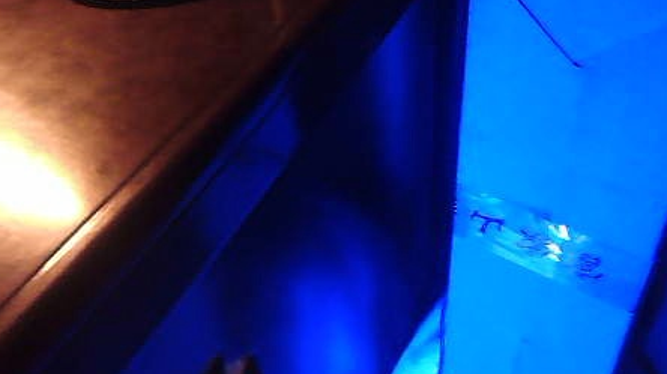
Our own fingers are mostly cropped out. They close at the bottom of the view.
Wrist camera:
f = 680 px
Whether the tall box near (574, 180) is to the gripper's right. yep
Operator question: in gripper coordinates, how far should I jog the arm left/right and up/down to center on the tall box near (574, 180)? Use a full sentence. It's 155 millimeters right and 150 millimeters down in the gripper's frame.
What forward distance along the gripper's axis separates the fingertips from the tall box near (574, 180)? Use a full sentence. Along the gripper's pointing direction, the tall box near (574, 180) lies ahead of the fingertips by 237 millimeters.
